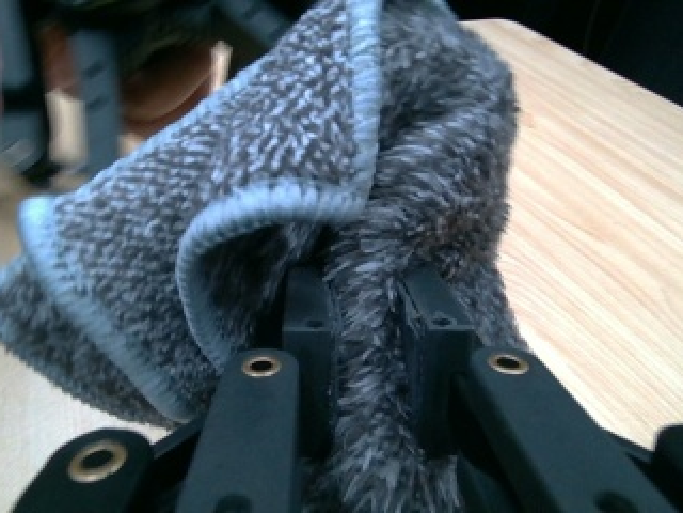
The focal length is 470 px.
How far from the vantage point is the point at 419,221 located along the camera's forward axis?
8.5 centimetres

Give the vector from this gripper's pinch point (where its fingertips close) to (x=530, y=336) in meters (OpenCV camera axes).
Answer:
(0.095, 0.035, 0.133)

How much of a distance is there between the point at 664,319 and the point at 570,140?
0.192 metres

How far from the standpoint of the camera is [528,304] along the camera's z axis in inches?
10.31

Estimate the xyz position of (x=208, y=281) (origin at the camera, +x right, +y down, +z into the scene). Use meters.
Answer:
(-0.023, 0.004, 0.078)

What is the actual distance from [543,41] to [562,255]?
15.55 inches

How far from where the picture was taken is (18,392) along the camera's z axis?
19.1 centimetres

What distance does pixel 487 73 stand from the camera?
9.0cm

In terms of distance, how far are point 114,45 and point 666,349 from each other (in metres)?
0.286

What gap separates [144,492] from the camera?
0.178ft

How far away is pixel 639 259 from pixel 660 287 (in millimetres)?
23

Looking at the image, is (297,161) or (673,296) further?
(673,296)

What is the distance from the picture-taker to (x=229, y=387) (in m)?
0.063

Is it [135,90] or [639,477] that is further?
[135,90]

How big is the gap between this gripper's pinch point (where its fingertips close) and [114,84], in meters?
0.087

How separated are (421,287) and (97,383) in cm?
6.1

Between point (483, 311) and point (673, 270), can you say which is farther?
point (673, 270)

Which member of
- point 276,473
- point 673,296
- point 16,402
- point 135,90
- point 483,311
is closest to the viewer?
point 276,473

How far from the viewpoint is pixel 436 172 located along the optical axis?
85 millimetres

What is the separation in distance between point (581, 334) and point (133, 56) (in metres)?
0.243

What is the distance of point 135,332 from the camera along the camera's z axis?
0.251 feet

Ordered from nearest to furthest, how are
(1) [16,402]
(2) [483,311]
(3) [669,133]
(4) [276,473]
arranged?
(4) [276,473], (2) [483,311], (1) [16,402], (3) [669,133]

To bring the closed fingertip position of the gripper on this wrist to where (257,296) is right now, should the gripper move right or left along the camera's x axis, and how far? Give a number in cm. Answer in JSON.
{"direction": "left", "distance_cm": 1.9}

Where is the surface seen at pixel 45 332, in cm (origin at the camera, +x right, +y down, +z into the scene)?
(-5.1, 1.3, 7.7)

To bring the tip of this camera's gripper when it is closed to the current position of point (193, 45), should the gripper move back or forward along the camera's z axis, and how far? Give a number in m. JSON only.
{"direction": "forward", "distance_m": 0.048}

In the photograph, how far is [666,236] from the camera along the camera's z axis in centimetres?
32.0

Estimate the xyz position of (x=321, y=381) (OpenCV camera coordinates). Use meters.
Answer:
(-0.003, 0.020, 0.073)
